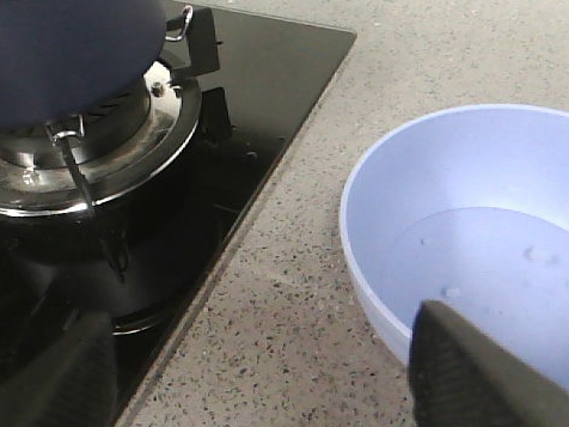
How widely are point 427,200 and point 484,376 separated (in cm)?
24.2

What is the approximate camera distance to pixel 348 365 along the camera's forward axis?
28.2cm

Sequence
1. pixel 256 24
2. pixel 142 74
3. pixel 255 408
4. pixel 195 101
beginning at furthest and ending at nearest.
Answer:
pixel 256 24 → pixel 195 101 → pixel 142 74 → pixel 255 408

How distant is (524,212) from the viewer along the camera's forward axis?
0.312 metres

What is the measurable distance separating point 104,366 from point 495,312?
0.227 meters

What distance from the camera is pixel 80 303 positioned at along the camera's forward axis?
0.307 metres

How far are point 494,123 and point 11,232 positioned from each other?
0.274 m

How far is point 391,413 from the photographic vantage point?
266 mm

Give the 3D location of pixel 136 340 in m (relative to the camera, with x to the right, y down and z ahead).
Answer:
(-0.073, 0.063, 0.291)

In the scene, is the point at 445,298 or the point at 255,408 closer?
the point at 255,408

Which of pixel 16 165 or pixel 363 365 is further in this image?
pixel 16 165

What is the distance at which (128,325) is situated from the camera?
297mm

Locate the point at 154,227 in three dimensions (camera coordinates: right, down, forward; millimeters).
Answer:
(-76, 8, 340)

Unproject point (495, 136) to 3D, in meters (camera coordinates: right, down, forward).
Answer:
(0.108, -0.039, 0.304)

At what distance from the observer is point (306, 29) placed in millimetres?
472

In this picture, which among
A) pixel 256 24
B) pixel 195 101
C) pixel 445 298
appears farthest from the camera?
pixel 256 24

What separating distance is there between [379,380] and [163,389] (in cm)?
10.1

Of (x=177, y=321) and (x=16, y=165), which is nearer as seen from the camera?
(x=177, y=321)

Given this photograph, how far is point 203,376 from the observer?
28.2cm

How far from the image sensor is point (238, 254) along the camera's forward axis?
0.329 meters

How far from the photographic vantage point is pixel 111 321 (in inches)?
11.80

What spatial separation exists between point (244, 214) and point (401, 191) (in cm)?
9.5

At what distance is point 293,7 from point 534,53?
198 mm
